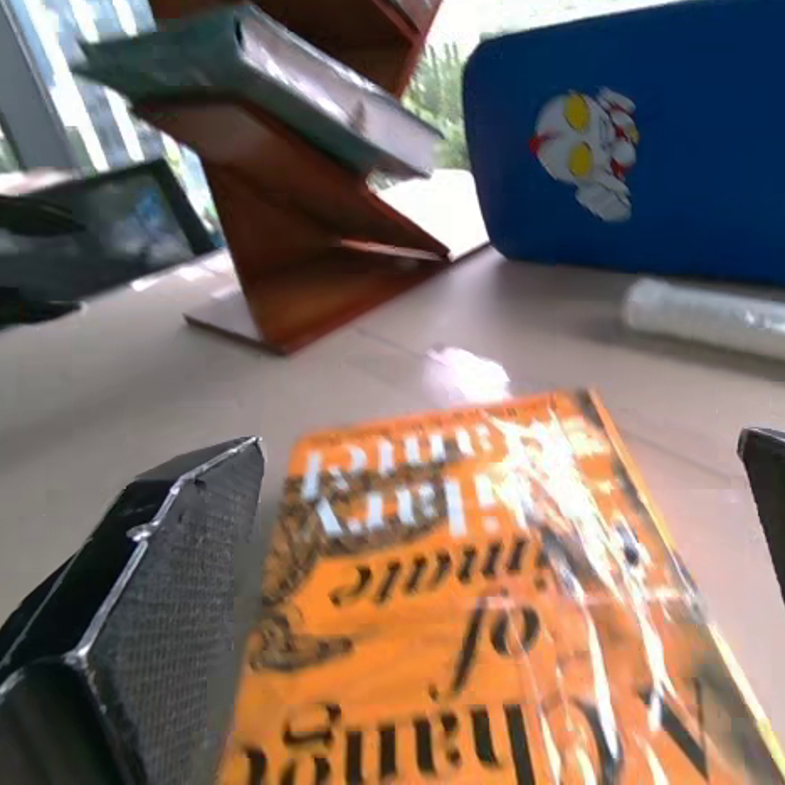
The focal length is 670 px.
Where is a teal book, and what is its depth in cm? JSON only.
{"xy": [246, 73], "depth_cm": 37.0}
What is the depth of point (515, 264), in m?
0.55
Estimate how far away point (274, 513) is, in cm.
29.2
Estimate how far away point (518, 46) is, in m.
0.45
